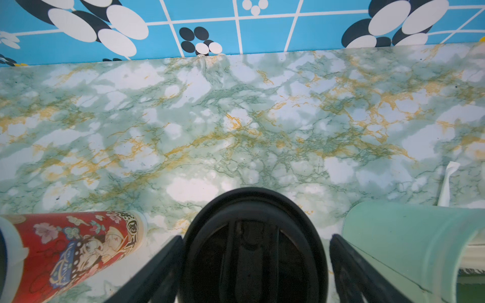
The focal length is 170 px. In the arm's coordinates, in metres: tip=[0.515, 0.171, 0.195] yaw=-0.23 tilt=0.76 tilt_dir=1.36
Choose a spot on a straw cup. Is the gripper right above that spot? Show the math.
Straw cup: at (409, 236)
Spot straight below the gripper: (255, 219)
Error right in the image ≈ 0.132 m
Error up in the image ≈ -0.004 m
Image right, in the arm's axes = (cos(yaw), sin(yaw)) = (cos(-0.23), sin(-0.23)) = (0.974, -0.228)
Image up, in the arm's axes = (-sin(yaw), cos(yaw)) = (0.228, 0.974)
Move = error right × image right + error up × image up = 0.132 × (0.974, -0.228) + (-0.004) × (0.228, 0.974) = (0.128, -0.034) m
Goal = tip + move = (0.515, 0.171) + (0.128, -0.034) = (0.643, 0.137) m
Length of the move = √(0.128² + (-0.034)²) = 0.132 m
Lined up (within 0.02 m)? 0.132 ≥ 0.02, so no
